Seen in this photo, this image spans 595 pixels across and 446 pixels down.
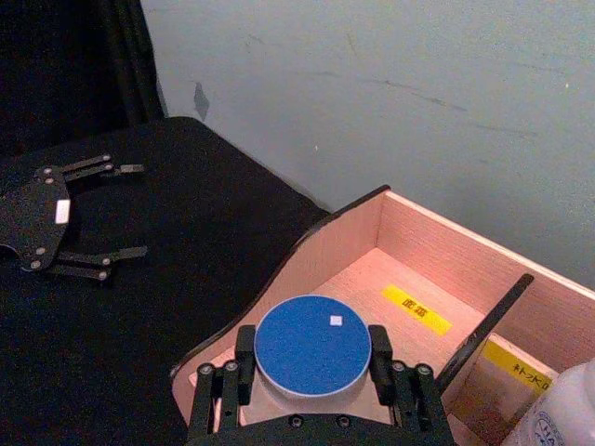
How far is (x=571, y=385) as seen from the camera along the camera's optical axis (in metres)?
0.127

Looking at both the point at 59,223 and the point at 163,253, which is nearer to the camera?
the point at 59,223

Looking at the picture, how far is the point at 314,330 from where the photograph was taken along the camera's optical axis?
0.147m

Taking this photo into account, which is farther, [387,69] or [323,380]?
[387,69]

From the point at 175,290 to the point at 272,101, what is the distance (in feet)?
0.925

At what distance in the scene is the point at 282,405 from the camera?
5.44 inches

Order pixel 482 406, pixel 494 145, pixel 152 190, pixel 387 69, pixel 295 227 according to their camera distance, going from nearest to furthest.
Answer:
1. pixel 482 406
2. pixel 494 145
3. pixel 387 69
4. pixel 295 227
5. pixel 152 190

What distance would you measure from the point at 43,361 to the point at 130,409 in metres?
0.101

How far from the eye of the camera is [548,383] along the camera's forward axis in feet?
0.549

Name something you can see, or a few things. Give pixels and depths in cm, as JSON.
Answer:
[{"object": "dark divider", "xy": [500, 310], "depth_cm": 18.7}, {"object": "blue lid", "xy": [313, 347], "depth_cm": 14.3}]

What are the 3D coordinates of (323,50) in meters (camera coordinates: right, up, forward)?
(0.029, 0.183, 0.386)

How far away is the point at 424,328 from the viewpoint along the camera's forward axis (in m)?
0.238

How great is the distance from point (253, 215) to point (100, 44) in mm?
575

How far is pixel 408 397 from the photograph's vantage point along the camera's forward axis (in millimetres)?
126

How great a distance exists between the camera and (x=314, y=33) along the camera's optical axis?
15.14 inches

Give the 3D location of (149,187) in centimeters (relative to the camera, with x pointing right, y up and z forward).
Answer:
(-21.9, 5.4, 54.7)

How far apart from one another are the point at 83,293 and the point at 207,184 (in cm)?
23.2

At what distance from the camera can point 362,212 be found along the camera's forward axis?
26.1cm
